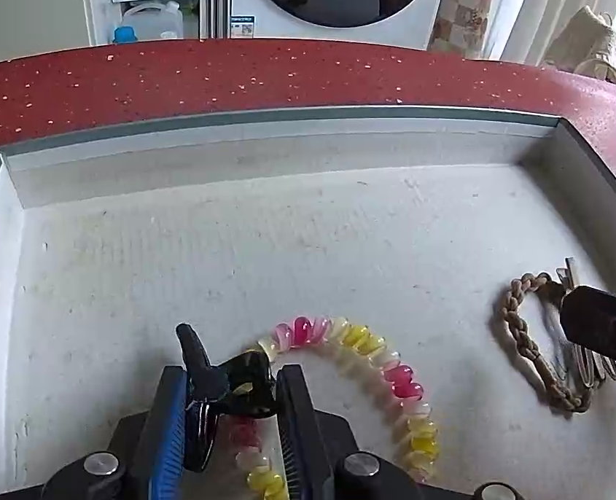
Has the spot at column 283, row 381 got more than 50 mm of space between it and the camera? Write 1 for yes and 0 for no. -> 1
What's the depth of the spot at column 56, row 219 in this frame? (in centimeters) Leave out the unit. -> 16.6
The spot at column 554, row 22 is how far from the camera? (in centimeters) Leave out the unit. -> 92.8
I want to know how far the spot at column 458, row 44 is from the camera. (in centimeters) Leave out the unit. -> 120.9
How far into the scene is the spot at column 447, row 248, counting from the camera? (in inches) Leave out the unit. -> 7.4
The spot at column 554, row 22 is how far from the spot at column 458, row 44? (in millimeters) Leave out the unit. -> 339
